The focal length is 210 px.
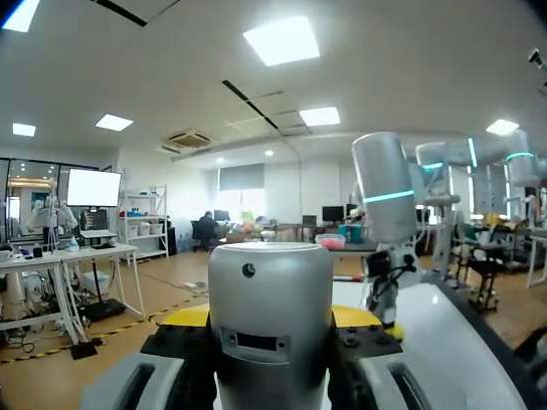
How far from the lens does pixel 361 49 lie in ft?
5.191

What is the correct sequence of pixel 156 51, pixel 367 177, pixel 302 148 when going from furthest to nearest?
pixel 302 148, pixel 156 51, pixel 367 177

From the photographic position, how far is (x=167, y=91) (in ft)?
7.407

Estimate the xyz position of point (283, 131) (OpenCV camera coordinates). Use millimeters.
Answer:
(184, -1447, 3990)

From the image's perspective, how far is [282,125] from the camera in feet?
12.169

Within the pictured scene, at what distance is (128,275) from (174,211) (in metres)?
2.481

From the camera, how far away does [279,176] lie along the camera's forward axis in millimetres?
5280

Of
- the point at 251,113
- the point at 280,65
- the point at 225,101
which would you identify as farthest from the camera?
the point at 251,113

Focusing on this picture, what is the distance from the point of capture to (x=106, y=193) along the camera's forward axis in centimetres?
166.5

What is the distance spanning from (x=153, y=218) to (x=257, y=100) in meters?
3.393

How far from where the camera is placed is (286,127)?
3811mm

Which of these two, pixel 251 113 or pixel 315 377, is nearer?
pixel 315 377

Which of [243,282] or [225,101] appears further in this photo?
[225,101]

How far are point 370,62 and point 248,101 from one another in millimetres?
1743

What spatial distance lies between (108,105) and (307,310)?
3.514 meters

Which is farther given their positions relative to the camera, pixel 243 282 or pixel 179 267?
pixel 179 267

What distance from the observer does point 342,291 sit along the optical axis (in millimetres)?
669

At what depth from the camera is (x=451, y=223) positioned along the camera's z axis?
169.1cm

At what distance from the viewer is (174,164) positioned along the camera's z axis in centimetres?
514.6

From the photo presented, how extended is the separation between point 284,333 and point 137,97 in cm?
323.9

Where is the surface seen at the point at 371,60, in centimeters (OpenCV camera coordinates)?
(104.0, -157.0, 172.4)

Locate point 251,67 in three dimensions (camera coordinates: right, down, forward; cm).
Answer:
(-24.2, -153.7, 201.4)

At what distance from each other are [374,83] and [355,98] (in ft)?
1.556
